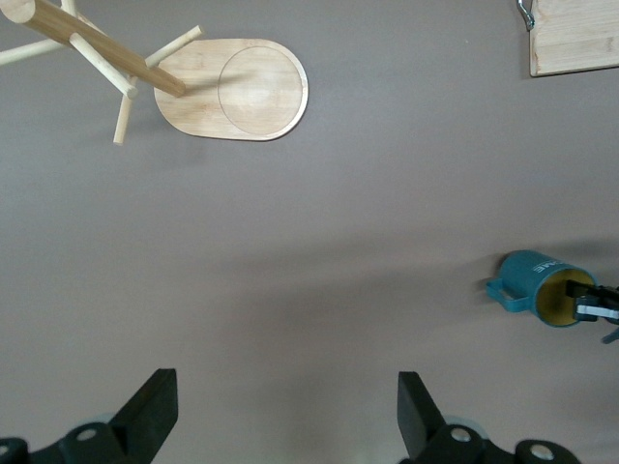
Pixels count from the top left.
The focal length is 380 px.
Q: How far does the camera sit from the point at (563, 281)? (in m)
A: 0.477 metres
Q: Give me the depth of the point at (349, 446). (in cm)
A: 64.2 centimetres
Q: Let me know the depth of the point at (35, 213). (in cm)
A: 57.6 centimetres
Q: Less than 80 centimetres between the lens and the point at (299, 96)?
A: yes
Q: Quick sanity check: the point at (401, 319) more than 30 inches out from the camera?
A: no
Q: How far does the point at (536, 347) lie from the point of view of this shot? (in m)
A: 0.600 metres
